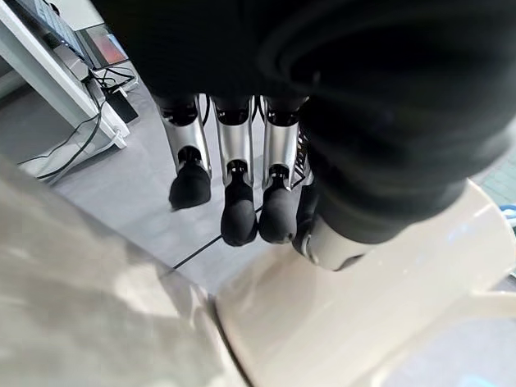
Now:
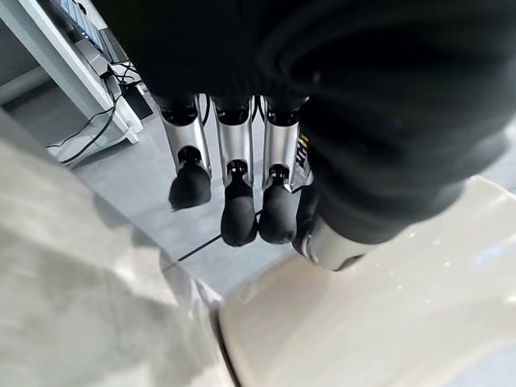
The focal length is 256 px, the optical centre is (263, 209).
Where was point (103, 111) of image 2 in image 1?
[89, 118]
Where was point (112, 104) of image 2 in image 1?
[97, 111]
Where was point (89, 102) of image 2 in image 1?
[73, 109]
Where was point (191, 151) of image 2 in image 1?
on the gripper
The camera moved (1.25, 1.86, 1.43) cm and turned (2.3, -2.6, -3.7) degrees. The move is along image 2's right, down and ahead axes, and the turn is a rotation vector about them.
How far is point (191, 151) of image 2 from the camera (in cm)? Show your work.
In image 1: it moves with the camera, so can't triangulate
Depth by eye ≈ 14.1 cm
